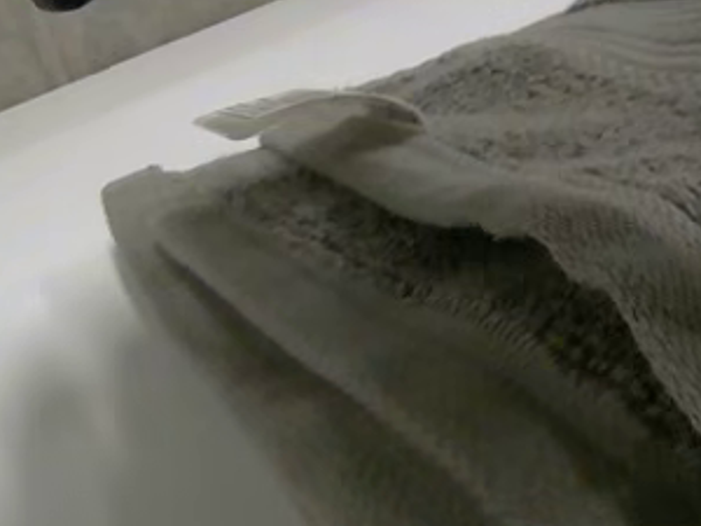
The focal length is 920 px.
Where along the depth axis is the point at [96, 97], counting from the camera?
About 22.3 inches.
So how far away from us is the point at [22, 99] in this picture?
Maybe 23.6 inches.
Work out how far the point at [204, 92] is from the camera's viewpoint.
20.1 inches, roughly.
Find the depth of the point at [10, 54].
It's about 23.3 inches away.
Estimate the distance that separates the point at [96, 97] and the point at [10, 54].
Approximately 3.0 inches.
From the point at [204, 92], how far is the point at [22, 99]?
Roughly 6.4 inches in a straight line.
